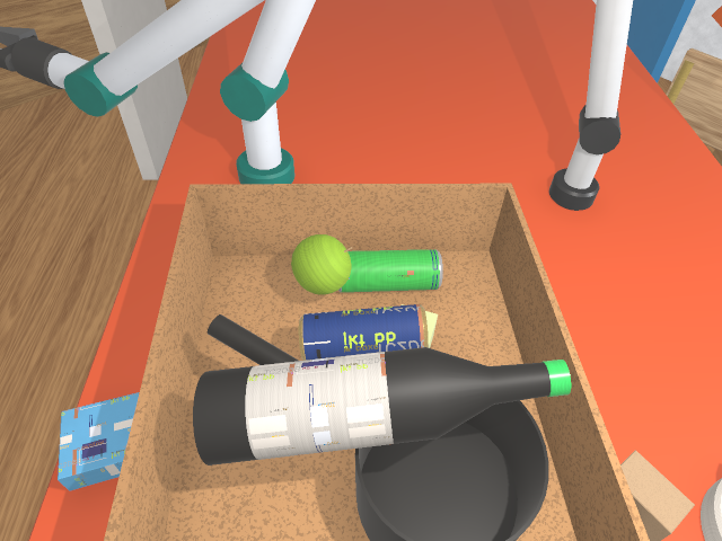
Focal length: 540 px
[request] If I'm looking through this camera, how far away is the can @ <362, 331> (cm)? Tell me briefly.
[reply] It's about 55.5 cm away.
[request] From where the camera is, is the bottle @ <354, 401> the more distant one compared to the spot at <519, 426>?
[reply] No
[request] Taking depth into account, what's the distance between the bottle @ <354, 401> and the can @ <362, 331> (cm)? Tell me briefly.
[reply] 14.5 cm
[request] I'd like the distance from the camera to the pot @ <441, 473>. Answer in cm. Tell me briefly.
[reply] 54.1 cm from the camera.
